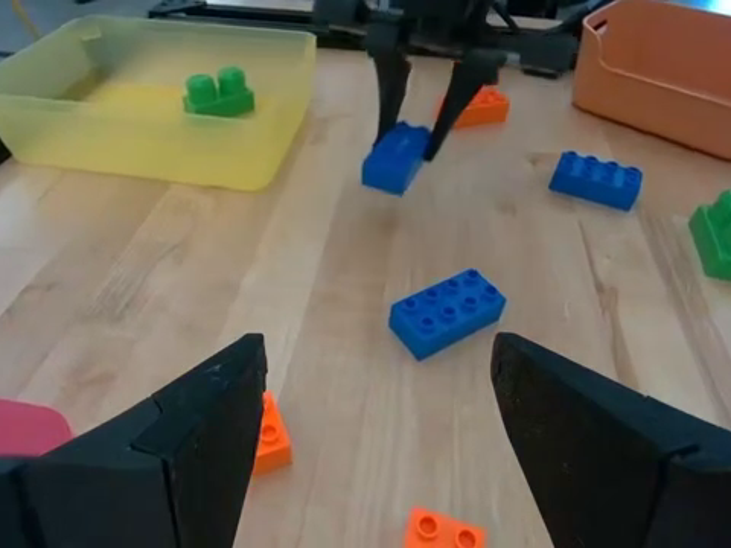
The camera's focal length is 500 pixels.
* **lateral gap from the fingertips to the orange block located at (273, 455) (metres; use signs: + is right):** -0.039
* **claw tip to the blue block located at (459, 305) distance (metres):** 0.195
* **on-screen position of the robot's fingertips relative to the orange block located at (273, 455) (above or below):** above
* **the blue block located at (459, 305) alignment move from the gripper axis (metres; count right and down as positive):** [0.064, 0.059]
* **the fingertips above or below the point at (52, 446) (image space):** above
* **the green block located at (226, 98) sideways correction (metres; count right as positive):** -0.114
